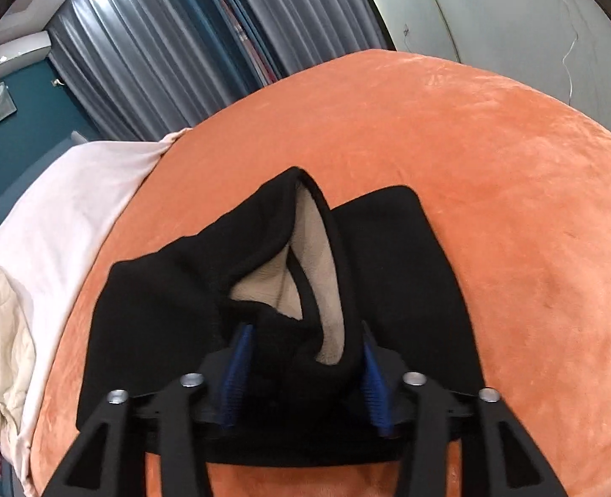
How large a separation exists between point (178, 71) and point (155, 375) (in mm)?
2054

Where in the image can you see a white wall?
(515, 22)

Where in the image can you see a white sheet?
(66, 217)

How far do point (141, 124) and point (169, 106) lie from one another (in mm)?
304

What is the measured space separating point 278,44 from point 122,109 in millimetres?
1324

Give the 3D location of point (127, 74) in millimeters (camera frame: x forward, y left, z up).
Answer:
(1337, 1357, 1376)

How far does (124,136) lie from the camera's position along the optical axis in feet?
5.610

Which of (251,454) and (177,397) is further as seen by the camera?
(251,454)

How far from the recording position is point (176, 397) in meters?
0.064

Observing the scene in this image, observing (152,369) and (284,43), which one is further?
(284,43)

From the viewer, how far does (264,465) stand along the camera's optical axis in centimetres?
10.5

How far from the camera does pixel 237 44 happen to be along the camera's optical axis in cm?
135.2

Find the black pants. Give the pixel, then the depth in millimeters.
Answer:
(405, 276), 146 millimeters

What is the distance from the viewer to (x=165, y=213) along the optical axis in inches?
17.98

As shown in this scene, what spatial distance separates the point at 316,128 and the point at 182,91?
5.765ft

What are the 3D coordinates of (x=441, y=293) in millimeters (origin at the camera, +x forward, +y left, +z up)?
(132, -77, -24)

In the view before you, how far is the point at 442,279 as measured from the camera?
0.450ft

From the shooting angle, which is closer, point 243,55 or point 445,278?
point 445,278

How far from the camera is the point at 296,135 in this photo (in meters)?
0.428

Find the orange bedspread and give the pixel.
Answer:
(515, 183)

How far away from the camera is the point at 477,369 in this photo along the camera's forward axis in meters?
0.100
